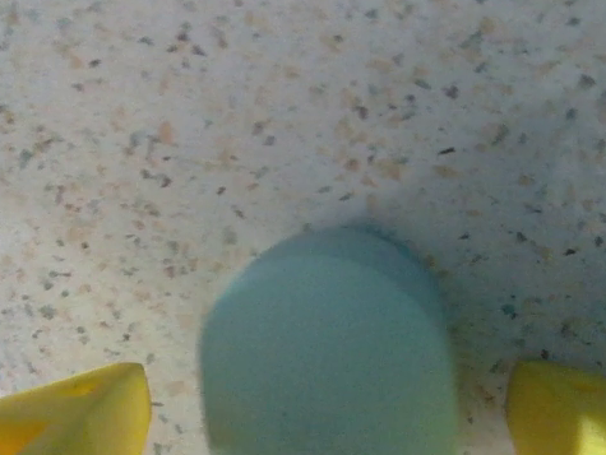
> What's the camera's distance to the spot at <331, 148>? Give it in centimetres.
9.1
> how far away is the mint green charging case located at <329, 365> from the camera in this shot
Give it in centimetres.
7.9
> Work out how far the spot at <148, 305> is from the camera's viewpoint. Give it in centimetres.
11.0
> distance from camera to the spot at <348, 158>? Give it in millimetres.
91
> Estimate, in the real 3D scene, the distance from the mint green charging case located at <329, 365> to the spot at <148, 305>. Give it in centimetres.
4.9
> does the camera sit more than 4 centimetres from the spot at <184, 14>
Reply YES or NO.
YES
